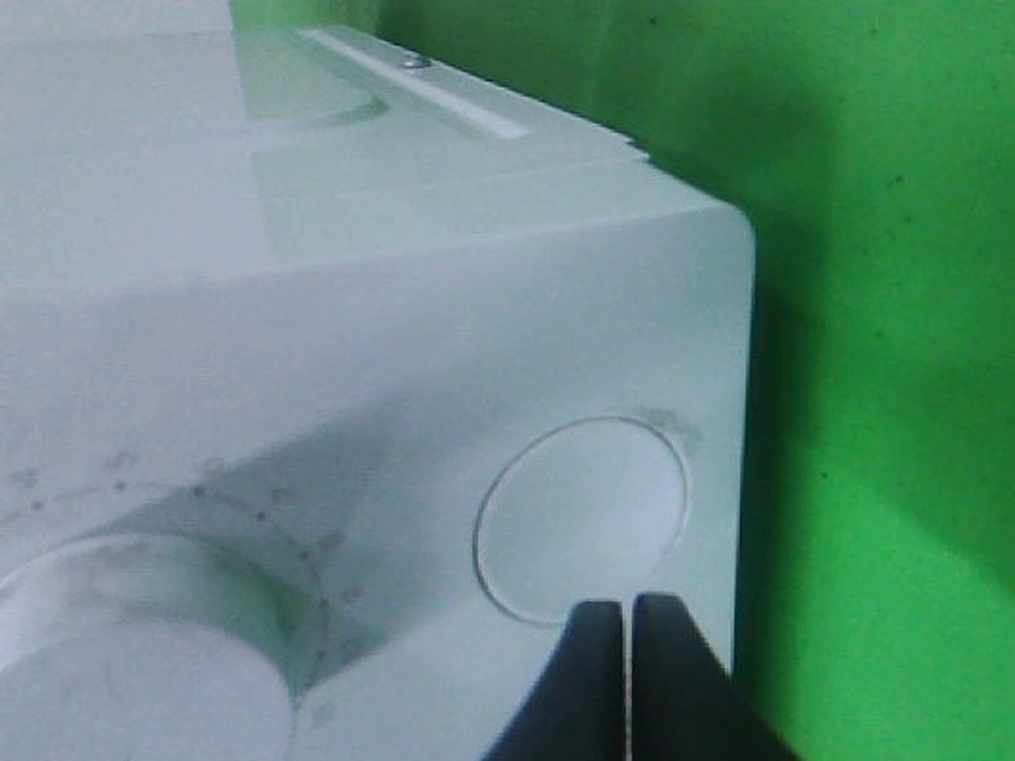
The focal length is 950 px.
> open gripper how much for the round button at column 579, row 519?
about 34 millimeters
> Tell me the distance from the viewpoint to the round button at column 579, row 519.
about 137 millimeters
